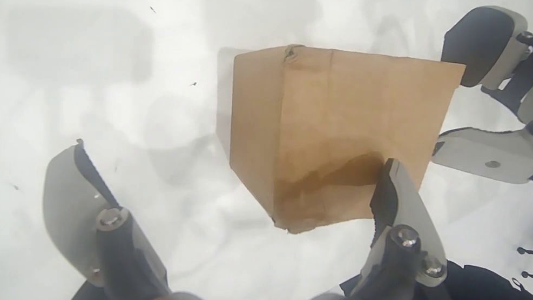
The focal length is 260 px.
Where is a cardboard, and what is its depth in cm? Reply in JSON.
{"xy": [317, 119], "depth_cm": 10.8}
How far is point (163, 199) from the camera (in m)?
0.177
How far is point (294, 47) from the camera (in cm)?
10.0
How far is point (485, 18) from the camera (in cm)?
16.8
